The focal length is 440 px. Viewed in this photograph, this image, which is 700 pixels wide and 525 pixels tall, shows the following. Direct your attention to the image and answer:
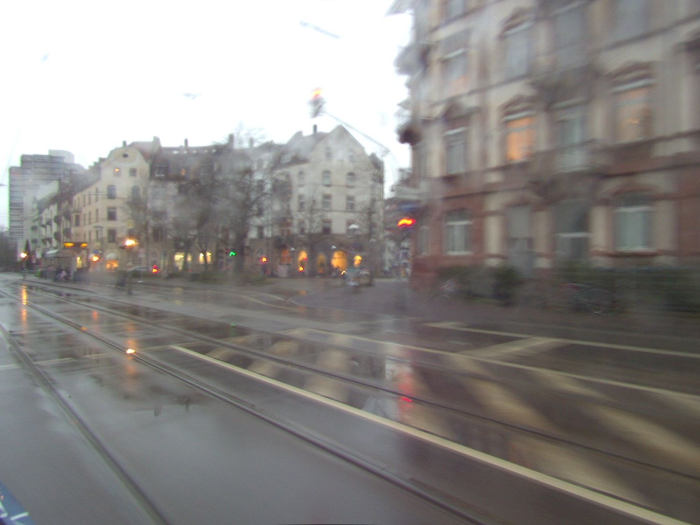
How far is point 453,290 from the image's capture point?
18681mm

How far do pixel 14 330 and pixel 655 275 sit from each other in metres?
15.8

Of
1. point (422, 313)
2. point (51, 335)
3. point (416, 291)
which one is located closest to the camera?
point (51, 335)

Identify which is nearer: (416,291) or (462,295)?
(462,295)

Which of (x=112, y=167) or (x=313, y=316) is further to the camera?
(x=112, y=167)

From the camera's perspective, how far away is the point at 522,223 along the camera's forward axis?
61.8 ft

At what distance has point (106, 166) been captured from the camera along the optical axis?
6790cm

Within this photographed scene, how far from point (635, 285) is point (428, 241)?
35.2ft

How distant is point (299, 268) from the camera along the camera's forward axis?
61.8 metres

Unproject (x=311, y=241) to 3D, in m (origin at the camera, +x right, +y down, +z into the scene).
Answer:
(-4.77, -2.49, 53.05)

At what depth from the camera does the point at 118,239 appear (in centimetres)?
6828

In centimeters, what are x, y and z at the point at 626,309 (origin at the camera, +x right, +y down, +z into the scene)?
(731, 122, 1194)

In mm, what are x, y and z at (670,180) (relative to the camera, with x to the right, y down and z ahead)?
(10652, -2657, 15044)

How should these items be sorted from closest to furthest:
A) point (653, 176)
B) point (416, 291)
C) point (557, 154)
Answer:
point (653, 176) < point (557, 154) < point (416, 291)

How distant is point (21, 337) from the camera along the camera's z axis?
8596 mm

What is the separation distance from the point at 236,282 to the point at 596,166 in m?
24.2

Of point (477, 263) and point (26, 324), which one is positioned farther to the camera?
point (477, 263)

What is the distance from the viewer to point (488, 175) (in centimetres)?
1968

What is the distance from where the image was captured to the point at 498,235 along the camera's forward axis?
63.6 feet

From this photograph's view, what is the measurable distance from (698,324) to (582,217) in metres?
7.21

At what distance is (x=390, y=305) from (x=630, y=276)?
7.19 meters

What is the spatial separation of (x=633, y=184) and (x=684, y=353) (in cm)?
699

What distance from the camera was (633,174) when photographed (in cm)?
1572
